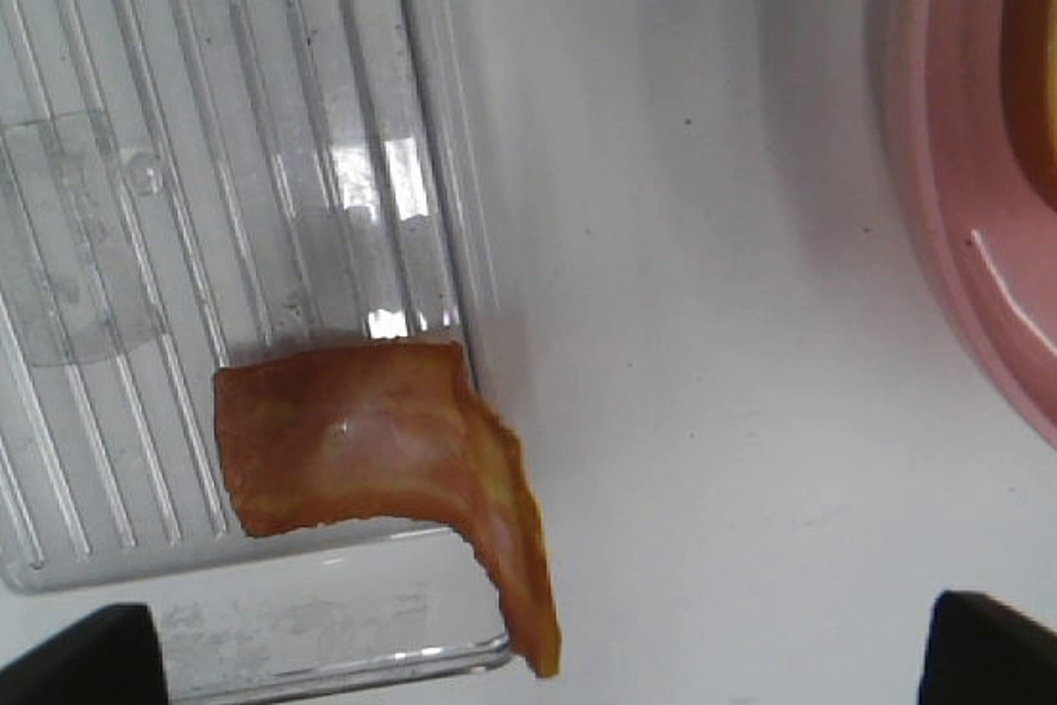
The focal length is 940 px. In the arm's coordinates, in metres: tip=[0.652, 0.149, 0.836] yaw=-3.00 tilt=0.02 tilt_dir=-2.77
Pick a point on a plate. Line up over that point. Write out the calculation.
Plate: at (1050, 300)
Going straight down, the gripper lands at: (536, 551)
Gap right in the picture ≈ 0.115 m
Gap up in the picture ≈ 0.024 m
Picture right, in the arm's axes = (cos(yaw), sin(yaw)) = (cos(-3.00), sin(-3.00)) = (-0.990, -0.141)
Picture up, in the arm's axes = (-sin(yaw), cos(yaw)) = (0.141, -0.990)
Move = gap right × picture right + gap up × picture up = 0.115 × (-0.990, -0.141) + 0.024 × (0.141, -0.990) = (-0.110, -0.040) m
New position = tip + move = (0.652, 0.149) + (-0.110, -0.040) = (0.542, 0.109) m
Distance to move = √((-0.110)² + (-0.040)²) = 0.117 m
Lined up before moving (within 0.02 m)? 0.117 ≥ 0.02, so no
